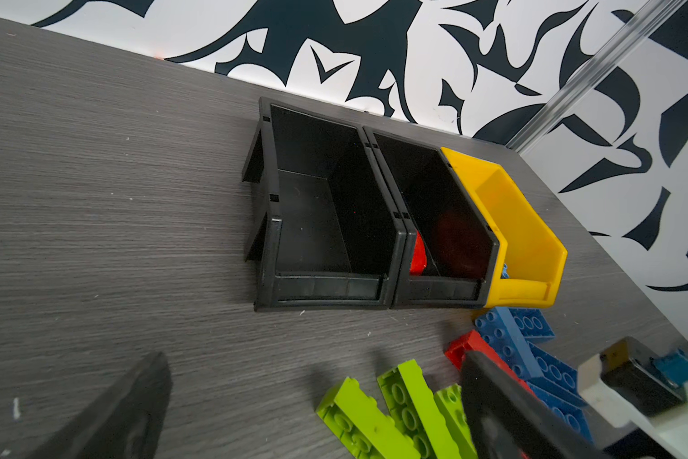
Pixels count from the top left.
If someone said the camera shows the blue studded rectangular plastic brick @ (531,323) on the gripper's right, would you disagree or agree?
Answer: agree
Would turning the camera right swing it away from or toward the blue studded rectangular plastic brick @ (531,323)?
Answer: toward
